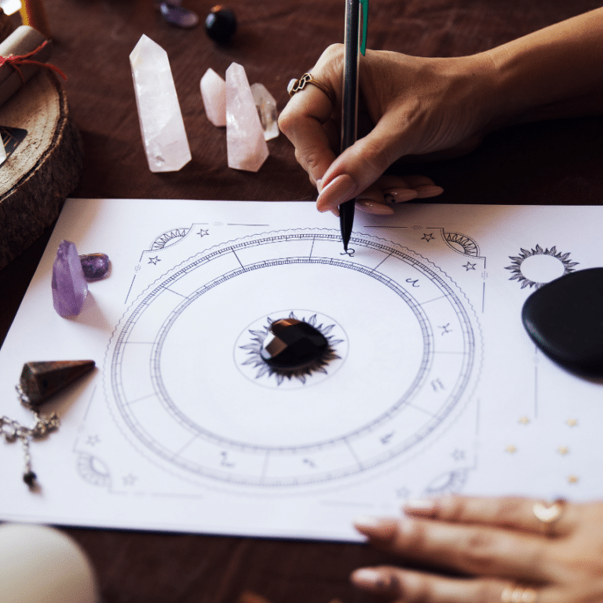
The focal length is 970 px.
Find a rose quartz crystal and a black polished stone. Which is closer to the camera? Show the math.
Rose quartz crystal: pixel (243, 123), depth ≈ 48.2 cm
Black polished stone: pixel (292, 344), depth ≈ 39.8 cm
Depths: 39.8 < 48.2
Closer to the camera: black polished stone
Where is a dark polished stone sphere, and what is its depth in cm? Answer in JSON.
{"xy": [221, 24], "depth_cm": 57.3}
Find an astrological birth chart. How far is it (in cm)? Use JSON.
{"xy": [317, 405], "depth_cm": 38.8}
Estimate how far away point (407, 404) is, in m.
0.385
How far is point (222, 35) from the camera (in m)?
0.578
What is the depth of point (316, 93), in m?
0.475
